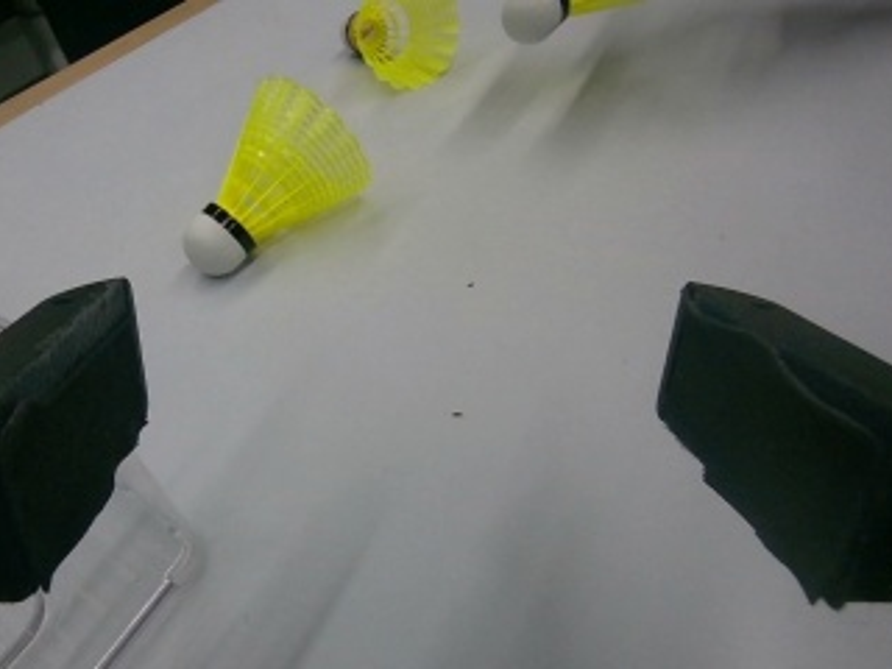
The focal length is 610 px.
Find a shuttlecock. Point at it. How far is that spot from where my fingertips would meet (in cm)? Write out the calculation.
Where the fingertips would meet: at (389, 308), depth ≈ 10.8 cm
Shuttlecock: at (400, 32), depth ≈ 36.2 cm
Forward = object depth - fingertip depth = 36.2 - 10.8 = 25.4 cm
Right of the fingertips ≈ 1.8 cm
Down from the fingertips ≈ -17.7 cm
Distance = sqrt(forward^2 + right^2 + down^2) = sqrt(25.4^2 + 1.8^2 + (-17.7)^2) = 31.0 cm
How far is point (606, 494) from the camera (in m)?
0.167
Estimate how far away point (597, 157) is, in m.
0.282
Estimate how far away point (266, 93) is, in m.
0.255
